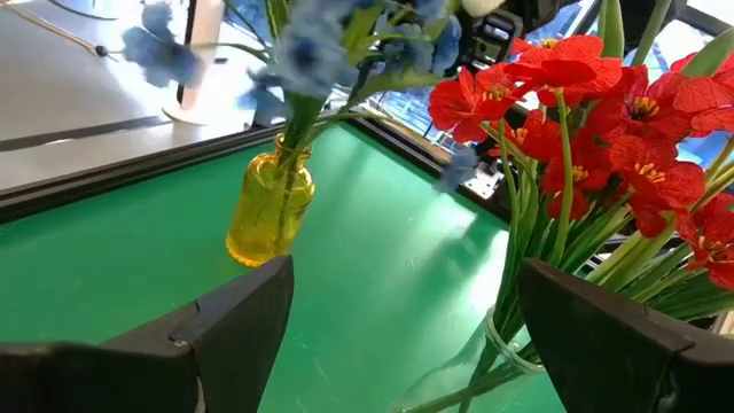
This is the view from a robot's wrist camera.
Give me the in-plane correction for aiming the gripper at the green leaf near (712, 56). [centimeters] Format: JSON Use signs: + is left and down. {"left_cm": -10.9, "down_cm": -6.2}
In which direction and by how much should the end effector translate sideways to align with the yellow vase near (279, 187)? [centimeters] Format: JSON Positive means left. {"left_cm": 9.0}
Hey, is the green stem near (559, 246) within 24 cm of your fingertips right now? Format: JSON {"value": true}
